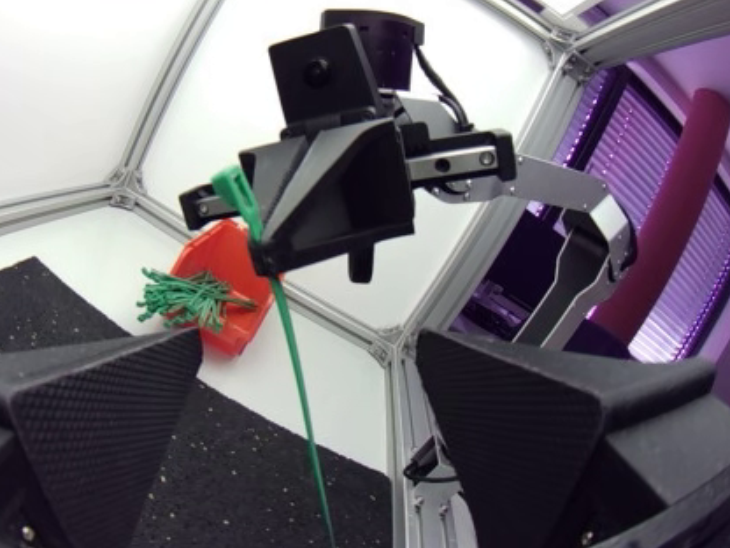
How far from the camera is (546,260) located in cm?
182.1

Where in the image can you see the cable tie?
(299,385)

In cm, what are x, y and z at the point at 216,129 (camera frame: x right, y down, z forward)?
(-30.1, -29.6, 73.7)

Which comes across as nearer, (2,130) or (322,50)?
(322,50)

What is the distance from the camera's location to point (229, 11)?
0.657m

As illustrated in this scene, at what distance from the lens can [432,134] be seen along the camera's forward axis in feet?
0.811

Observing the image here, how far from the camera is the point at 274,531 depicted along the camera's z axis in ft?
1.082

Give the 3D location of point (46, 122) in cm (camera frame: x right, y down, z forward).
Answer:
(-49.1, -22.7, 43.9)

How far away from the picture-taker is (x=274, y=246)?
0.100 m

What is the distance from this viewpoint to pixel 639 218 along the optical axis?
2.427 m

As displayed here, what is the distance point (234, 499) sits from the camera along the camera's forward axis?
0.339m

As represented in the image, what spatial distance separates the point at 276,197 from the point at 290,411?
47.0cm

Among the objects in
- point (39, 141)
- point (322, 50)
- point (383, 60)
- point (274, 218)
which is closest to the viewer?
point (274, 218)

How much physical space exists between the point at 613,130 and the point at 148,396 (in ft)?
9.802

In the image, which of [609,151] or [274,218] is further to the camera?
[609,151]

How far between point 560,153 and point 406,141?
8.883 feet

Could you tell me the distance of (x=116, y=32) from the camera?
472mm

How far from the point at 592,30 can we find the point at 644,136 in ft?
7.970
